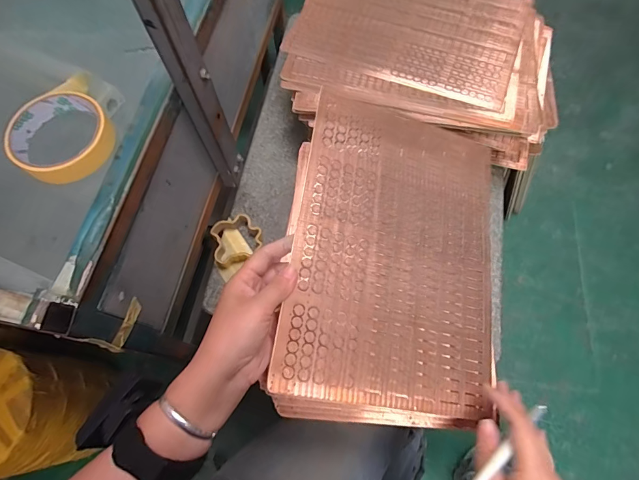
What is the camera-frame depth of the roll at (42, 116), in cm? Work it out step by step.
Edges: (12, 163), (105, 109)
Actual size parallel to the image plane ≈ 9.8 cm
Size in pixels = √((105 − 12)² + (163 − 109)²) = 108 px
Focal length ≈ 370 px
Distance from the camera = focal length × actual size ÷ size in pixels = 370 × 9.8 ÷ 108 = 33.6 cm
